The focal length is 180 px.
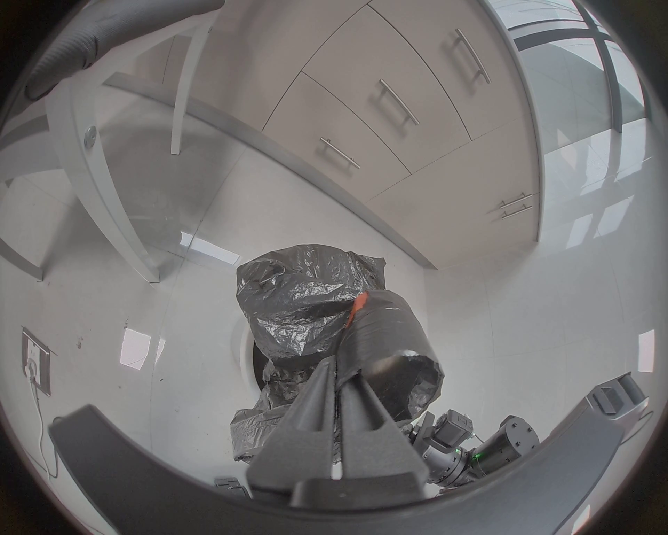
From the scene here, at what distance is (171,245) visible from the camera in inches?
13.09

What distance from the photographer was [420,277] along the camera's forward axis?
1.17 metres

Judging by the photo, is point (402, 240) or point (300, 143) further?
point (402, 240)

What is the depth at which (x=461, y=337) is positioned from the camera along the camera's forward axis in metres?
0.85

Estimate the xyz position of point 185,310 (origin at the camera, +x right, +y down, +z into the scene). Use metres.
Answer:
(-0.327, 0.097, 0.323)

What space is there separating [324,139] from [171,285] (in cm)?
54.7

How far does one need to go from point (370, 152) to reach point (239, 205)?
0.43 metres

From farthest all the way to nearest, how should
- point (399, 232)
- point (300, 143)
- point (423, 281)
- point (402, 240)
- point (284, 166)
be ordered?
point (423, 281)
point (402, 240)
point (399, 232)
point (284, 166)
point (300, 143)

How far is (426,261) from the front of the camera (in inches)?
45.25

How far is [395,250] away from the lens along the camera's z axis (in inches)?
39.88

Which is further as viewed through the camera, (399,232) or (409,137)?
(399,232)

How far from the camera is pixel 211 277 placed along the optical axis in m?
0.38

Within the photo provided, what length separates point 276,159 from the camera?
1.971ft

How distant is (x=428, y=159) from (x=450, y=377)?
1.09 meters

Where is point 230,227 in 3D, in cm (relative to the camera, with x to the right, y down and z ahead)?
(-28.1, -10.9, 44.2)

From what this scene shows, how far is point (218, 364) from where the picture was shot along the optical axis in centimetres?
33.3

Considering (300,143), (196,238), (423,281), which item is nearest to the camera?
(196,238)

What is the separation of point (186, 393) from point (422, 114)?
87.4 centimetres

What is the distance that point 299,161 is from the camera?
0.60 meters

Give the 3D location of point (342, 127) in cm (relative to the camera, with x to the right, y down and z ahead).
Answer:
(2.7, -39.4, 42.9)

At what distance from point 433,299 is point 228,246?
1181mm

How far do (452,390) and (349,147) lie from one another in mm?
1252
